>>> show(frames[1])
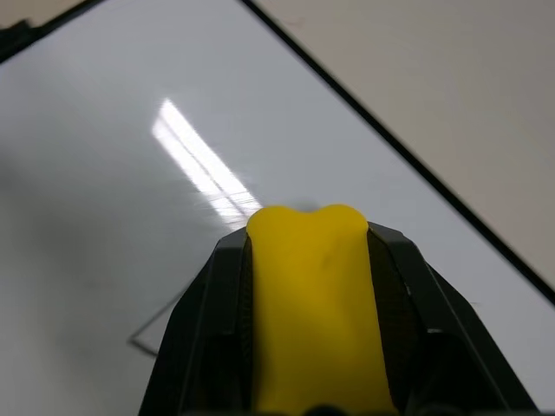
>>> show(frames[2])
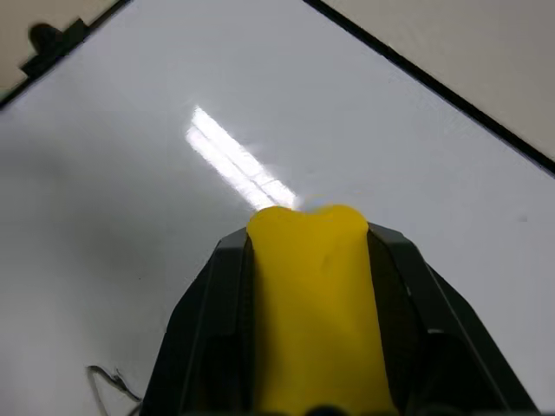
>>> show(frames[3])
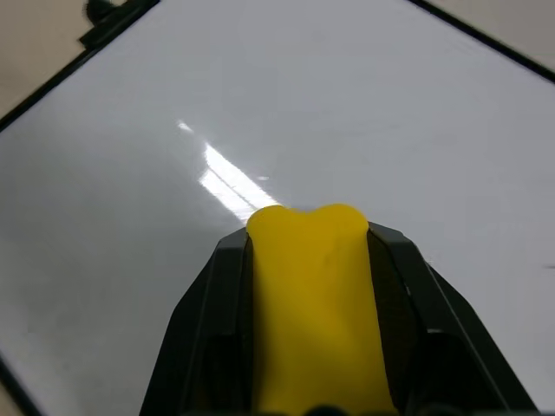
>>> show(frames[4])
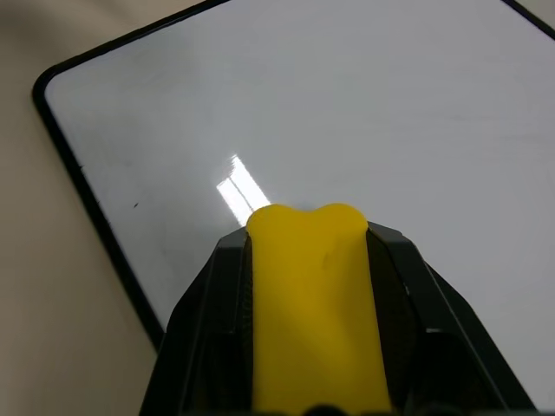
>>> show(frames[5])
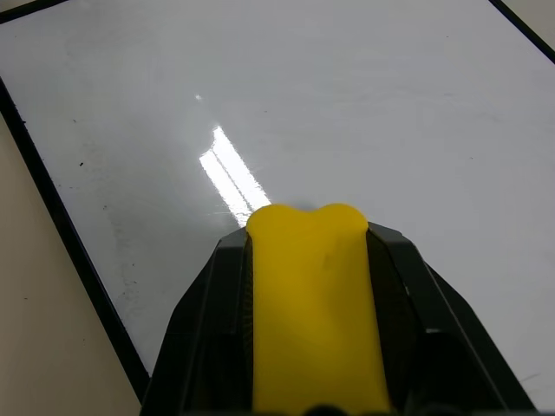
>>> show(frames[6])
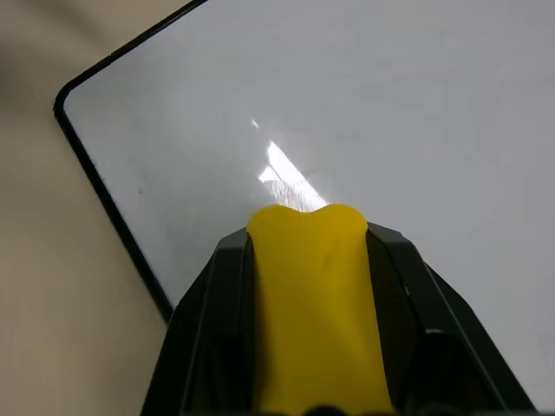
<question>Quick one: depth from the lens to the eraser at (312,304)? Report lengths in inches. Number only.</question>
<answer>3.1</answer>
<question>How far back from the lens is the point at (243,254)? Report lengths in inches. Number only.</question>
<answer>3.1</answer>
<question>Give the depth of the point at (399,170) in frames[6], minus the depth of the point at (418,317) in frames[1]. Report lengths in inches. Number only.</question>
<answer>2.5</answer>
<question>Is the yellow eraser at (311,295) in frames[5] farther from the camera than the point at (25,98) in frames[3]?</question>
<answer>No.</answer>
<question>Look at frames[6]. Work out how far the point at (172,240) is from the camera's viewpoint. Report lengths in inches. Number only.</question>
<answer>4.9</answer>
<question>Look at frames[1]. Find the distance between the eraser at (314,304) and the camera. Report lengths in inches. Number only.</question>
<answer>3.2</answer>
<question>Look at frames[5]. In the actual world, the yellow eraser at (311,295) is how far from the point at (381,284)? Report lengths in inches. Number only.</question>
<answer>0.6</answer>
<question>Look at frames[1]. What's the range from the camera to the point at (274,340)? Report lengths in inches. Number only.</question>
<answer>3.0</answer>
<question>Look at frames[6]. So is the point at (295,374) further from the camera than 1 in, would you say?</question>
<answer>Yes.</answer>
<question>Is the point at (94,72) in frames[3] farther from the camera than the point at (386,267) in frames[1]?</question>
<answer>Yes.</answer>
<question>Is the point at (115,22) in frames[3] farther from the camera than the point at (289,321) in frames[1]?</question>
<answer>Yes.</answer>
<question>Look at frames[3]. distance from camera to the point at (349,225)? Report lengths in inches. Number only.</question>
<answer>3.6</answer>
